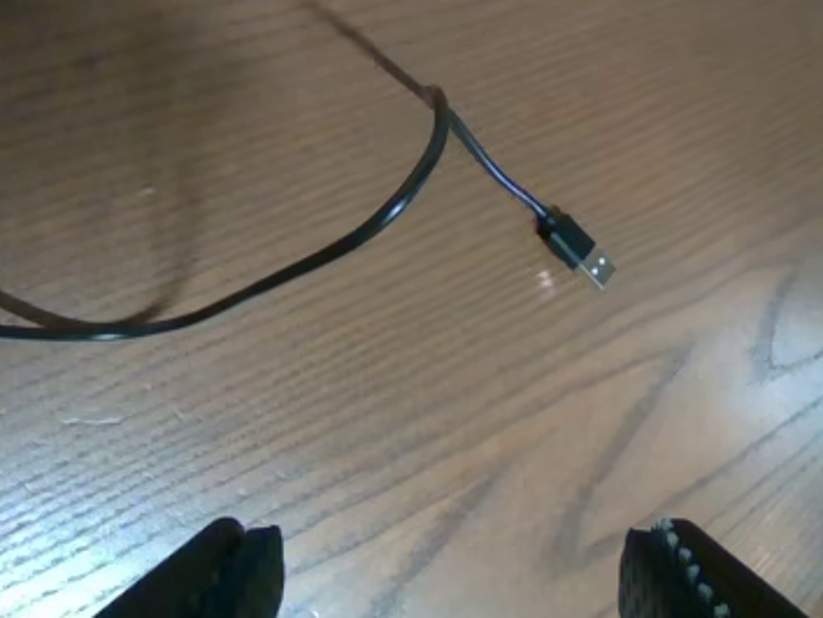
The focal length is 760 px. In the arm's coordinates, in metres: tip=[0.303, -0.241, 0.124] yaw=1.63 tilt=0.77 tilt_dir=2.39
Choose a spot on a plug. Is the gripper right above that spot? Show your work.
Plug: at (559, 228)
Going straight down, the gripper lands at: (168, 434)
Offset right in the image ≈ 0.134 m
Offset up in the image ≈ 0.067 m
Image right, in the arm's axes = (cos(yaw), sin(yaw)) = (cos(1.63), sin(1.63)) = (-0.059, 0.998)
Image up, in the arm's axes = (-sin(yaw), cos(yaw)) = (-0.998, -0.059)
Move = offset right × image right + offset up × image up = 0.134 × (-0.059, 0.998) + 0.067 × (-0.998, -0.059) = (-0.075, 0.130) m
Target = tip + move = (0.303, -0.241) + (-0.075, 0.130) = (0.228, -0.111) m
Length of the move = √((-0.075)² + 0.130²) = 0.150 m
Lined up (within 0.02 m)? 0.150 ≥ 0.02, so no
